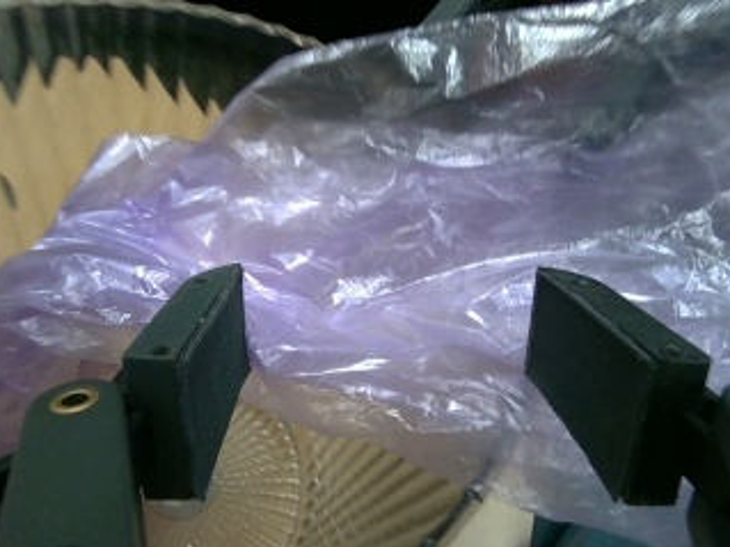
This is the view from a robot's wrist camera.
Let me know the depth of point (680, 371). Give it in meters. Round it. Close to 0.07 m.
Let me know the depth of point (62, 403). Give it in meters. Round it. Close to 0.06 m.
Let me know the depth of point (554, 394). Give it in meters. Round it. Close to 0.09 m.
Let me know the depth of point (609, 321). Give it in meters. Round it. Close to 0.08 m.
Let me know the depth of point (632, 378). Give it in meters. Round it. Close to 0.07 m.
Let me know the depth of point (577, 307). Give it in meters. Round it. Close to 0.09 m.
